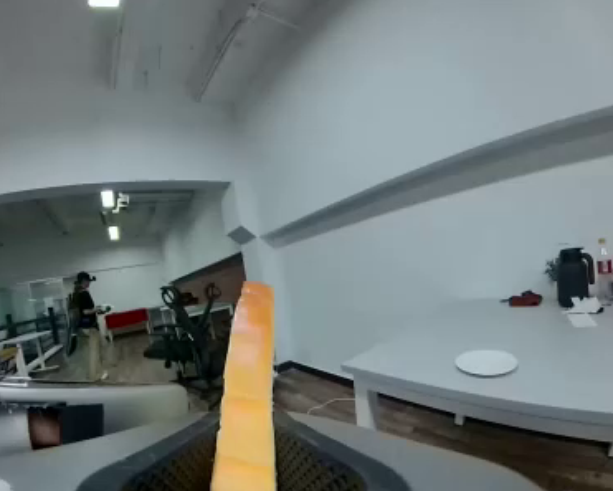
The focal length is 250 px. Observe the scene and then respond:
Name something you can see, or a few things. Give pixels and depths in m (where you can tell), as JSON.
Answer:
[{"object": "slice", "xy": [247, 402], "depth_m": 0.090}, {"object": "plate", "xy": [484, 362]}]

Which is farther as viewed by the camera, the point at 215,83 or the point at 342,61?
the point at 215,83

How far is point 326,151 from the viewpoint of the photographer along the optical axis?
172.9 cm

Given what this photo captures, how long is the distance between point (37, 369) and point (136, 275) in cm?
302.2

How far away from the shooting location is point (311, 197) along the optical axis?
6.128ft

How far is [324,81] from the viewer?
65.21 inches

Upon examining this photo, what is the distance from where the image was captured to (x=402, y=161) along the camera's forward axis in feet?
4.429

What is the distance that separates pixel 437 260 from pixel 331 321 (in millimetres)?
957

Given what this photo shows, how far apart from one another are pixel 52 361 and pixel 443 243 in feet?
19.642

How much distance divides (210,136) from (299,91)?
102.6 cm

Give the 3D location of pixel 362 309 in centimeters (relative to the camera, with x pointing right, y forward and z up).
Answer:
(40.8, 175.9, -44.8)

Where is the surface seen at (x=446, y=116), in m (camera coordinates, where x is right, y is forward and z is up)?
(0.694, 1.147, 0.628)

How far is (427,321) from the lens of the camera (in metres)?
0.987

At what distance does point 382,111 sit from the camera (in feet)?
4.575

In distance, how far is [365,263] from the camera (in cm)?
172.6

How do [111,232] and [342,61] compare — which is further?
[111,232]

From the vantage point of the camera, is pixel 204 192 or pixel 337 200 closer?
pixel 337 200

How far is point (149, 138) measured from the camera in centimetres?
192.6
